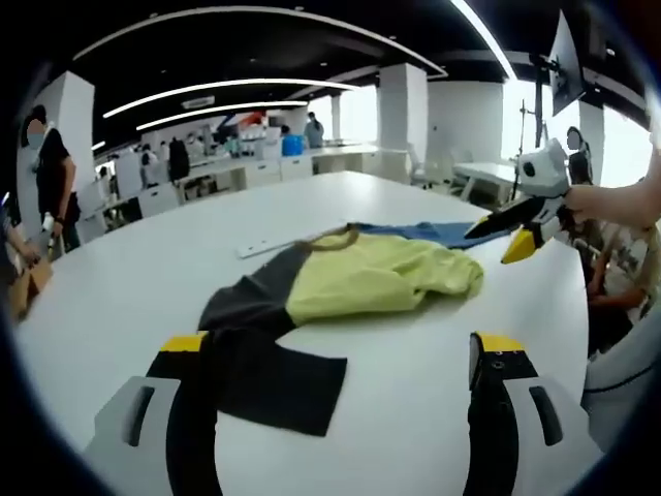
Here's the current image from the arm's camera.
Input: Not the pixel distance, the real one: how far is the flat white strip at (270, 245) from the dark sleeve at (262, 362)? (Unit: centimeters) Number only.
Output: 27.2
Input: How far is the dark sleeve at (262, 362) from where the picture was taken? (Unit: centimeters) Number only.
Output: 19.4
Input: Estimate depth: the spot at pixel (390, 187). (Unit: centimeters) Number only.
Output: 84.6
Input: How far from the camera would you say the blue sleeve at (435, 234) is? (Unit: centimeters) Number only.
Output: 45.5
Input: Using depth, how far is the spot at pixel (351, 285) from the large white table at (155, 279)? (Unit: centimeters) Number only.
Output: 38.3
Input: Depth reading at the shirt at (351, 285)? (Unit: centimeters) Number only.
Output: 27.0
Input: Find the distance between the spot at pixel (235, 93) and the camera. (Unit: centimeters) Number only.
Output: 412.0
Input: Is the camera more than 84 centimetres away from the flat white strip at (270, 245)?
Output: No.
